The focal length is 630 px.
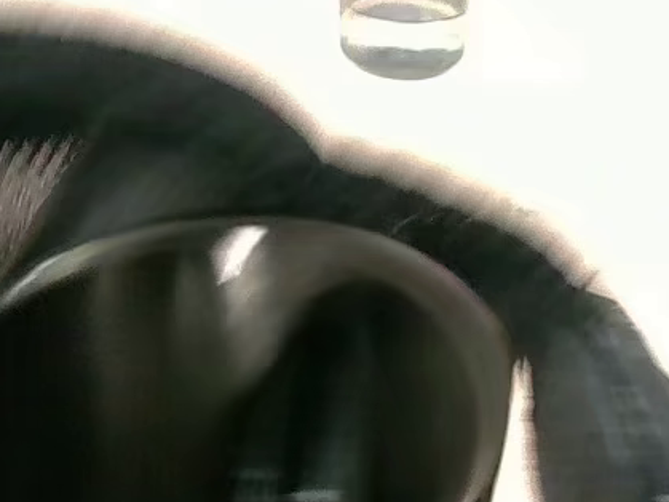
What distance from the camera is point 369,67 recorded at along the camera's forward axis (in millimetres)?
384

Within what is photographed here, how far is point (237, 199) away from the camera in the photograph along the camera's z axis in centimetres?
6.6

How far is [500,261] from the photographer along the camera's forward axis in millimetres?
74

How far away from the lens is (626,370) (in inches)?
2.42

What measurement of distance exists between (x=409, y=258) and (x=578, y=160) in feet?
0.87

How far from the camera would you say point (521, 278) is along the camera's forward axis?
72 millimetres

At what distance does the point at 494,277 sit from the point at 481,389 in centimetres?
1.6

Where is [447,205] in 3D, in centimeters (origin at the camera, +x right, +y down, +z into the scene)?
(1.4, -0.6, 7.8)

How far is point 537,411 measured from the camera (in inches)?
2.84

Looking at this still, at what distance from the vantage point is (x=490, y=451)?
0.286 feet

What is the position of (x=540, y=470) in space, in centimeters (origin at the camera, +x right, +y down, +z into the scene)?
(2.5, 2.6, 7.4)

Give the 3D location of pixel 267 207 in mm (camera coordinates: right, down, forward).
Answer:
(-7, -5, 66)

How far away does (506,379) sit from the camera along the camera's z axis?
0.262ft

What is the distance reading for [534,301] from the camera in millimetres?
71
